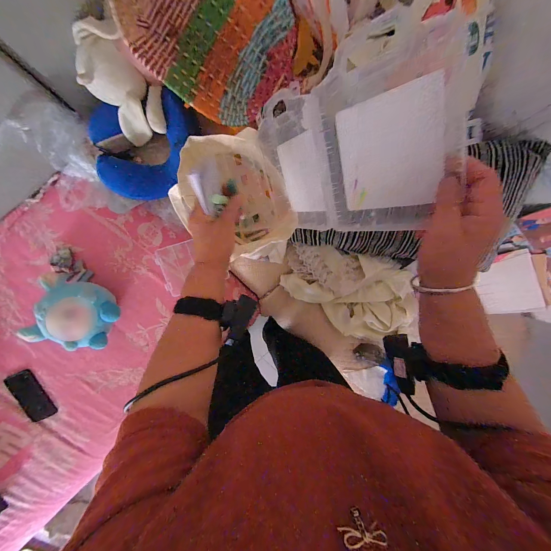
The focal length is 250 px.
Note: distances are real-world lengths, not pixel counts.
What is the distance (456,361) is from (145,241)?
2.491 feet

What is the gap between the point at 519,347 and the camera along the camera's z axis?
1.206 meters

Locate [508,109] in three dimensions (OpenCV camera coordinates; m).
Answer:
(0.529, -0.376, 0.556)

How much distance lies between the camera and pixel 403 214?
29.1 centimetres

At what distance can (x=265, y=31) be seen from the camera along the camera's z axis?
576 mm

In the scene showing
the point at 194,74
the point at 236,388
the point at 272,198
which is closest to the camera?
the point at 272,198

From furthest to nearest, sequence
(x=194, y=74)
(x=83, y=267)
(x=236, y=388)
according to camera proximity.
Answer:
(x=236, y=388) → (x=83, y=267) → (x=194, y=74)

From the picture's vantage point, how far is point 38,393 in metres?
0.726

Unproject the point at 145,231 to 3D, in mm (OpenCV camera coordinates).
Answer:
(-378, -127, 716)

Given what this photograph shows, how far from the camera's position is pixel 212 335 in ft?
1.082

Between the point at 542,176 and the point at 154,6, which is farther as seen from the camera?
the point at 542,176

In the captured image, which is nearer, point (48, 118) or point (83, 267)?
point (48, 118)

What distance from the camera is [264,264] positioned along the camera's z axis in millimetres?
778

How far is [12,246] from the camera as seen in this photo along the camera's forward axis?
0.667 m

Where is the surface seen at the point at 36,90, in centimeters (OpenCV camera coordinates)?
(-51.5, -40.0, 53.0)

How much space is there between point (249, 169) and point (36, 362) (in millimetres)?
806

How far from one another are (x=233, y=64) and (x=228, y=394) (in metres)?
0.918

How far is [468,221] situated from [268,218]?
1.105 ft

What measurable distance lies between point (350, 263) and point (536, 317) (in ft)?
3.041

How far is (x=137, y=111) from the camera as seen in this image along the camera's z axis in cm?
55.2

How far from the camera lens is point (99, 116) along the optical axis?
24.34 inches

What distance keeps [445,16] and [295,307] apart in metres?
0.681

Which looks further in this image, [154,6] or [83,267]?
[83,267]
